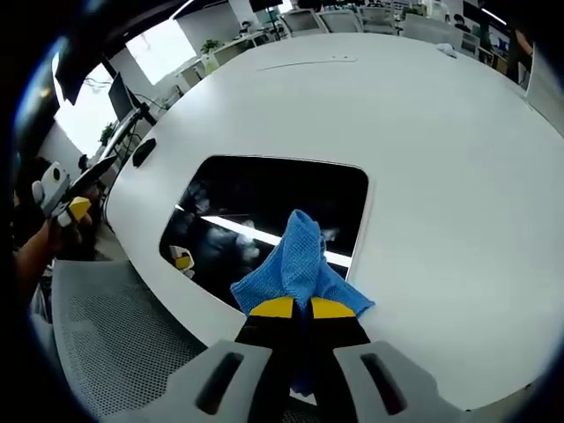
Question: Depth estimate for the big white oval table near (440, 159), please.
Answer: Roughly 0.150 metres.

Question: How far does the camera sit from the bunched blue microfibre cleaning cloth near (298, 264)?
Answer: Roughly 0.102 metres.

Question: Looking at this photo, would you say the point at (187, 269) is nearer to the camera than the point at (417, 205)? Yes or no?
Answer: No.

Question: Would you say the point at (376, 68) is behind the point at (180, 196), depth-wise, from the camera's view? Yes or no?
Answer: Yes.

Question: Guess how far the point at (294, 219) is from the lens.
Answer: Roughly 0.112 metres.

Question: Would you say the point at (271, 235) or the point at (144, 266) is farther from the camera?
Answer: The point at (144, 266).

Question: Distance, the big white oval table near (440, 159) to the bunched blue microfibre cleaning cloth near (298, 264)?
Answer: Roughly 0.190 metres.

